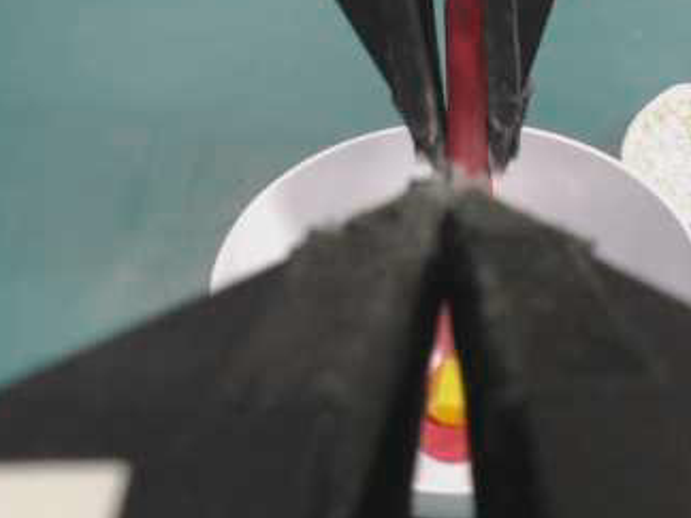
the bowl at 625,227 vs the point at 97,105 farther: The point at 97,105.
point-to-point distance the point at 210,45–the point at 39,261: 132 mm.
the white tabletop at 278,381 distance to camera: Not in this picture.
